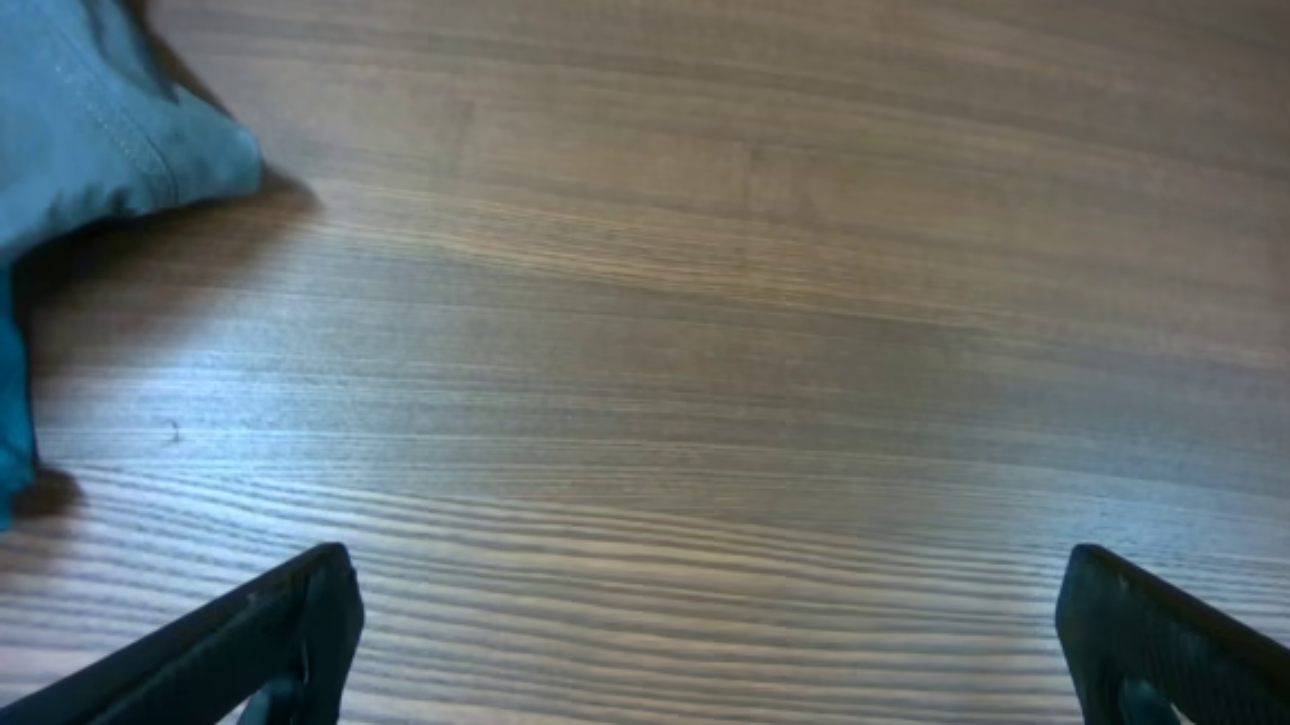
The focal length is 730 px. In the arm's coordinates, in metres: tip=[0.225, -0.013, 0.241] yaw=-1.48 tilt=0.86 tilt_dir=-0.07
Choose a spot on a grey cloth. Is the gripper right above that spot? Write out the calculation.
Grey cloth: at (121, 148)
Where the gripper would land: (607, 610)
Offset right in the image ~ -0.217 m
Offset up in the image ~ 0.174 m
Image right, in the arm's axes = (cos(yaw), sin(yaw)) = (cos(-1.48), sin(-1.48)) = (0.091, -0.996)
Image up, in the arm's axes = (-sin(yaw), cos(yaw)) = (0.996, 0.091)
Move = offset right * image right + offset up * image up = -0.217 * (0.091, -0.996) + 0.174 * (0.996, 0.091) = (0.154, 0.232) m
Target = tip + move = (0.225, -0.013) + (0.154, 0.232) = (0.379, 0.219) m
Distance to move = sqrt(0.154**2 + 0.232**2) = 0.278 m
Lined up (within 0.02 m)? 0.278 >= 0.02, so no
